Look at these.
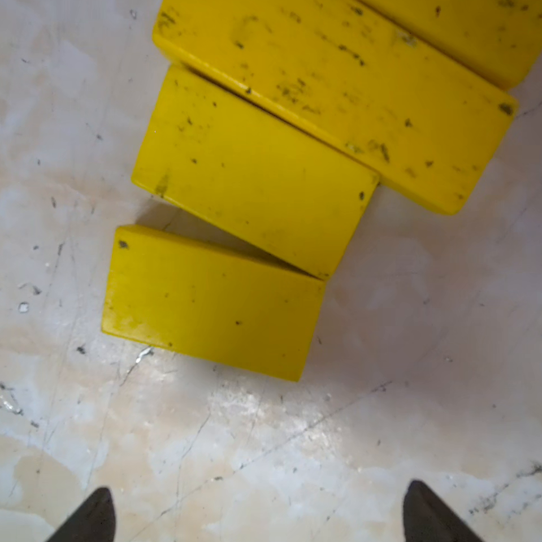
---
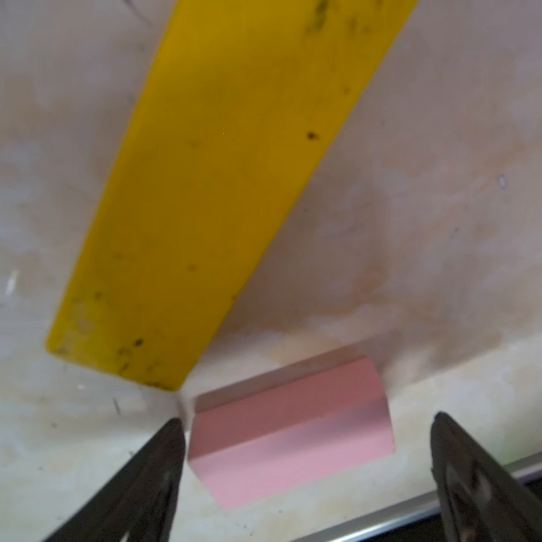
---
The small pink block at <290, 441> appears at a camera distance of 92 millimetres.
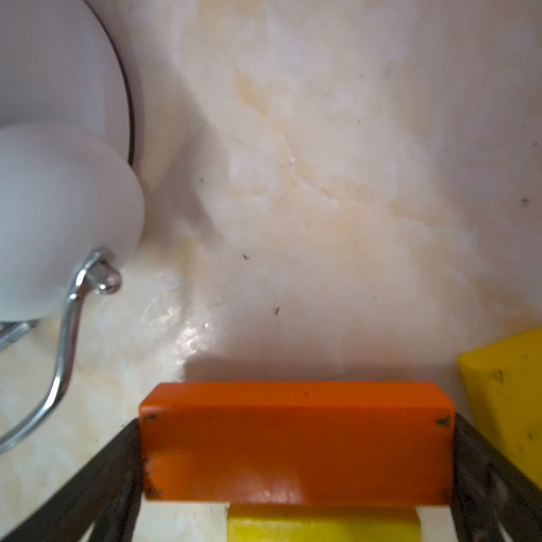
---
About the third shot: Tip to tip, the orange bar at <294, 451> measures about 87 millimetres.
